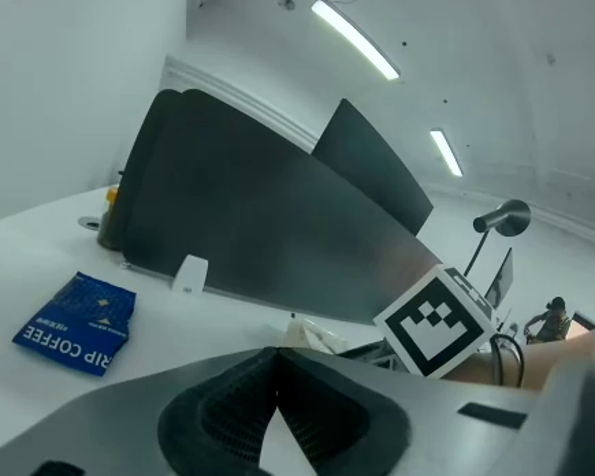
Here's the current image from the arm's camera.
ok so the surface at (215, 110) and the surface at (339, 181), which one is further away from the camera in this shot Looks like the surface at (339, 181).
Depth of the surface at (186, 119) from the viewer (mm)? Around 202 mm.
Of the surface at (413, 152) and the surface at (255, 71), which has the smaller depth? The surface at (255, 71) sits closer.
From where this photo was taken, how far away is the surface at (289, 219) (mm)? I'd say 304 mm.
